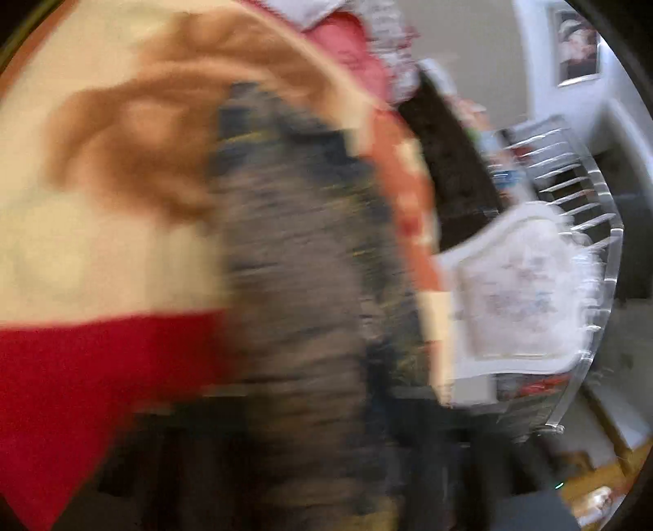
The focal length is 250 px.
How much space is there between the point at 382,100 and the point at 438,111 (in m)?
0.465

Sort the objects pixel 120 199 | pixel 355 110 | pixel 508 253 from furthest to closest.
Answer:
pixel 508 253 > pixel 355 110 > pixel 120 199

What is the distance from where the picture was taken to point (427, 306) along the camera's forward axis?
368mm

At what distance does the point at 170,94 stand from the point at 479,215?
3.418 ft

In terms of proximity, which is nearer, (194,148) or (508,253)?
(194,148)

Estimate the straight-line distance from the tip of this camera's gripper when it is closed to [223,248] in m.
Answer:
0.068

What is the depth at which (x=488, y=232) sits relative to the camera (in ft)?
1.899

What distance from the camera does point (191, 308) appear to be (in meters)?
0.092

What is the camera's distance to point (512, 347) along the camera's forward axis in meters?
0.530

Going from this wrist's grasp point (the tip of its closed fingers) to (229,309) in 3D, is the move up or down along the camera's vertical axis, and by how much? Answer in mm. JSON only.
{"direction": "up", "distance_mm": 22}

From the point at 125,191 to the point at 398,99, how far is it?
116.0 centimetres

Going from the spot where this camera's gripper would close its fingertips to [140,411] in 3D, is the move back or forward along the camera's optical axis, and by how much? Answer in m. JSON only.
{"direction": "back", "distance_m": 0.063}

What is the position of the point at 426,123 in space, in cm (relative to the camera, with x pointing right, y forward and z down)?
(52.9, 94.8, -74.7)

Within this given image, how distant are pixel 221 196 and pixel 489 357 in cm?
76.3

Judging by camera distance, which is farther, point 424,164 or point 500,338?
point 424,164

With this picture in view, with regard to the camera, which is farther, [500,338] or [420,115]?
[420,115]

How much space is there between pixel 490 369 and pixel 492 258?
0.321 m

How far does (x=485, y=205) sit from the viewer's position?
31.46 inches

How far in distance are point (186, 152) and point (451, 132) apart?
1184mm

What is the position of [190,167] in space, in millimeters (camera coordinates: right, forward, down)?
(-61, 102, -54)

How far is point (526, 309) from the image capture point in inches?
20.03

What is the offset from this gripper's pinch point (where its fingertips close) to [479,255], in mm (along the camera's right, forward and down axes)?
(462, 467, -103)

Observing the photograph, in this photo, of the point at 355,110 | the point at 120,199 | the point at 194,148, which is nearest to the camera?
the point at 120,199

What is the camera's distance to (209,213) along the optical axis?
0.341 feet

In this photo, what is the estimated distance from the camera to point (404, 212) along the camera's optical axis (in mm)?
309

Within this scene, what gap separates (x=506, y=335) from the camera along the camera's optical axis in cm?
54.4

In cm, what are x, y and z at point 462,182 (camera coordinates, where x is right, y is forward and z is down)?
(61.4, 86.6, -40.6)
